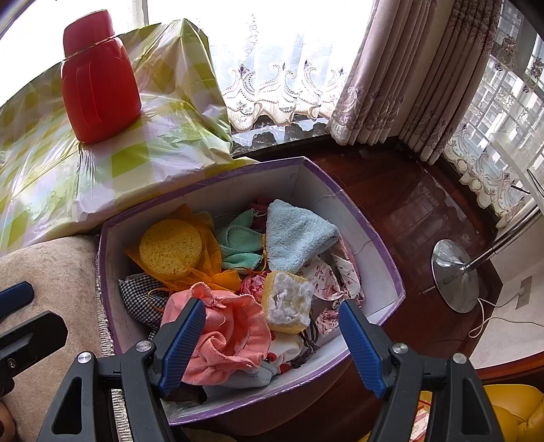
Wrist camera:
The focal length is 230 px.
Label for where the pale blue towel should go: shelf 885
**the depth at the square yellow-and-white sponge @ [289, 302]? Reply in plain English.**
It's roughly 22.2 centimetres from the lens.

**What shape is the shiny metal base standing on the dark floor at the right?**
The shiny metal base is round.

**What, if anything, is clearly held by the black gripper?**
Nothing is clearly held

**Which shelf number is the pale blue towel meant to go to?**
Shelf 885

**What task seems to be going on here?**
Sorting or picking up cloths and sponges

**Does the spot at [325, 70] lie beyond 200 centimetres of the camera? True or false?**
False

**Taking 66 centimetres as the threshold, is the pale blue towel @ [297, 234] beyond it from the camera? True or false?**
False

